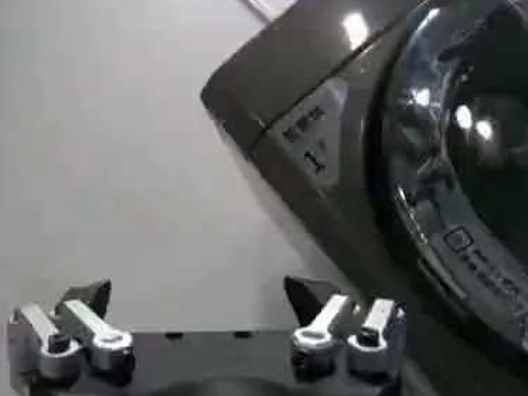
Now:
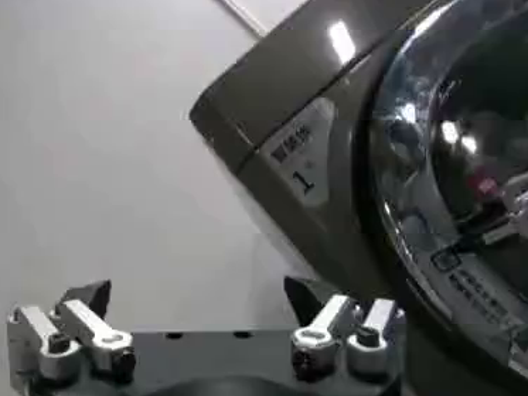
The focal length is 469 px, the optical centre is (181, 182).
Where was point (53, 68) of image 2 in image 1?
[63, 54]
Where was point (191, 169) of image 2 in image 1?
[201, 156]
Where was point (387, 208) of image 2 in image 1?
[400, 192]
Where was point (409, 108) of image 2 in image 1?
[424, 91]
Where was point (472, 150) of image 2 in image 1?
[486, 136]
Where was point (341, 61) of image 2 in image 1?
[353, 43]
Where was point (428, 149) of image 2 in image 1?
[442, 133]
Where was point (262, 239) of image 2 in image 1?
[270, 228]
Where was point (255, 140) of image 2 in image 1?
[266, 120]
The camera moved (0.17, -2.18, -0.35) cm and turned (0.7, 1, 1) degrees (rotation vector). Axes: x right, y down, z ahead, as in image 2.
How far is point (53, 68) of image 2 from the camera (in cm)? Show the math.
Same point in image 1: (63, 54)
Lens distortion: small
With the camera's turn undone = (63, 54) rotated by (-0.7, -1, -1) degrees = (52, 62)
Shift in y = 62 - 68 = -6 px, too small to triangulate
Estimated depth ~ 183.7 cm
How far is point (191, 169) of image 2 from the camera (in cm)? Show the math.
Same point in image 1: (201, 156)
Lens distortion: small
With the camera's turn undone = (201, 156) rotated by (-0.7, -1, -1) degrees = (192, 161)
Shift in y = 161 - 169 = -8 px, too small to triangulate
Estimated depth ~ 154.5 cm
